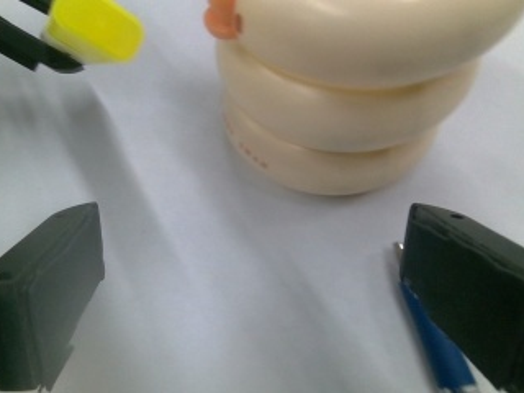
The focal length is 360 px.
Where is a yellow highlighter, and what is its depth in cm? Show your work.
Pixel: (92, 30)
Opposite edges: (45, 31), (143, 31)
Apparent size = 143 − 45 = 98 px
True size ≈ 3.7 cm
Distance = focal length × true size ÷ apparent size = 360 × 3.7 ÷ 98 = 13.6 cm
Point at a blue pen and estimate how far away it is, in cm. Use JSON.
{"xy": [444, 372], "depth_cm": 12.2}
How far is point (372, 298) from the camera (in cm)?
14.4
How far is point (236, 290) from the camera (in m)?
0.150
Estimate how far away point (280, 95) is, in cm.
12.4
